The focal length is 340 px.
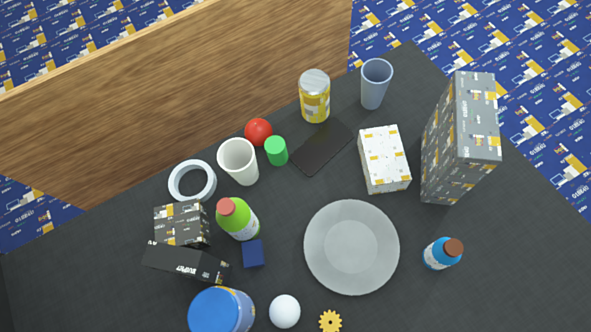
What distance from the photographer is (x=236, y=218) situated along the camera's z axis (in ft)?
1.965

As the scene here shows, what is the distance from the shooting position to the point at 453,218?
2.261ft

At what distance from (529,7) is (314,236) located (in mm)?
2209

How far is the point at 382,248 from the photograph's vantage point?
26.38 inches

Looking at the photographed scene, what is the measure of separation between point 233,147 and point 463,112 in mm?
429

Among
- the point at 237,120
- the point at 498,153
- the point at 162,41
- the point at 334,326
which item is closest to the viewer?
the point at 498,153

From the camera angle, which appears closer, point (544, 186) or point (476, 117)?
point (476, 117)

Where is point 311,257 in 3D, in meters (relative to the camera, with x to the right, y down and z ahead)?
(0.031, 0.180, 0.669)

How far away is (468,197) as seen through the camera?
704 mm

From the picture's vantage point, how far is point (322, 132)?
2.578 ft

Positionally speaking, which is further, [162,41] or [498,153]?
[162,41]

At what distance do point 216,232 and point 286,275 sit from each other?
174mm

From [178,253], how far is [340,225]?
0.322 meters

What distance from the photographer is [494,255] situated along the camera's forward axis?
0.654 metres

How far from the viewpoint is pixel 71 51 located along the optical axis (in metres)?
2.192

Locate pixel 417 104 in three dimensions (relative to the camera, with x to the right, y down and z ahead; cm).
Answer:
(29.0, -14.6, 80.4)

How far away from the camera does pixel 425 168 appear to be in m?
0.694
